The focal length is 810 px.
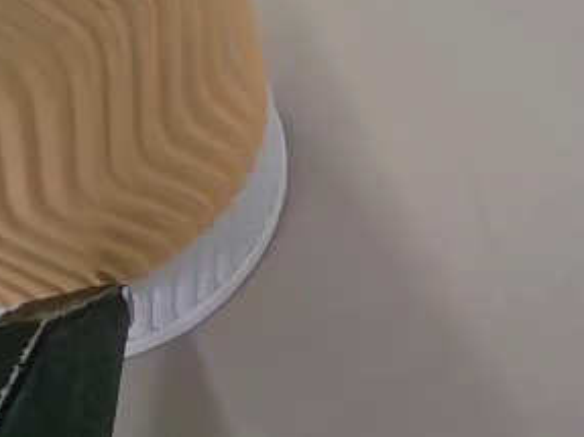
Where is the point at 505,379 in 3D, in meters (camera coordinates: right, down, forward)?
(0.033, 0.025, 0.123)

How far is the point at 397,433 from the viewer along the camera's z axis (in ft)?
0.388

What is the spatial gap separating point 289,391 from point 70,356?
0.049m

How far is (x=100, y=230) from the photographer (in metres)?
0.105

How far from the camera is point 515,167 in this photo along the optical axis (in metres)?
0.144

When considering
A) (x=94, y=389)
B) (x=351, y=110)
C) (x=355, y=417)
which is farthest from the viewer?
(x=351, y=110)

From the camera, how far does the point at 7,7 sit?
7.9 centimetres

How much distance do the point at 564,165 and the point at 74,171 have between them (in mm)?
89

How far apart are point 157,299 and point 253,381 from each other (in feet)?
0.063

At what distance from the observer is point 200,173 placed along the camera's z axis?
111mm

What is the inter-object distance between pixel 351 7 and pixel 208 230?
0.217 feet

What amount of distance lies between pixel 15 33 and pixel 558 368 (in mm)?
91

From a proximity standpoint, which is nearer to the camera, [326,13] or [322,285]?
[322,285]

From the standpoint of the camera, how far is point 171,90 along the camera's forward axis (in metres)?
0.098

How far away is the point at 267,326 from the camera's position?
128 mm

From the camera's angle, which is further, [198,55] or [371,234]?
[371,234]

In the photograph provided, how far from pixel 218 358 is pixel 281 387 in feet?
0.036

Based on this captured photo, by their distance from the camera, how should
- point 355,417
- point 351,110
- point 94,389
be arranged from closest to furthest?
point 94,389 < point 355,417 < point 351,110

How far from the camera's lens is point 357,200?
14.0 cm

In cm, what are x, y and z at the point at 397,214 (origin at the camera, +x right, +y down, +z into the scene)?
(1.8, -0.1, 13.9)

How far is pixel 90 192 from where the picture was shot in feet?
0.327

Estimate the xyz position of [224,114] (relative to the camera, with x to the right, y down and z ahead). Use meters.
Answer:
(-0.009, -0.014, 0.109)
